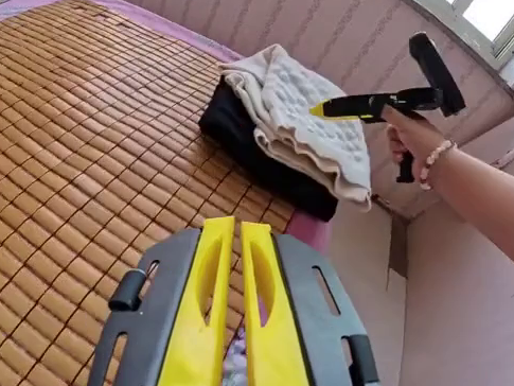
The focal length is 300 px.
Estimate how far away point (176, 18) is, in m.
1.290
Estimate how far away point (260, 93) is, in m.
0.484
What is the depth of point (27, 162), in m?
0.354
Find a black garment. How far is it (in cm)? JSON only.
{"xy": [227, 122], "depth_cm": 45.2}
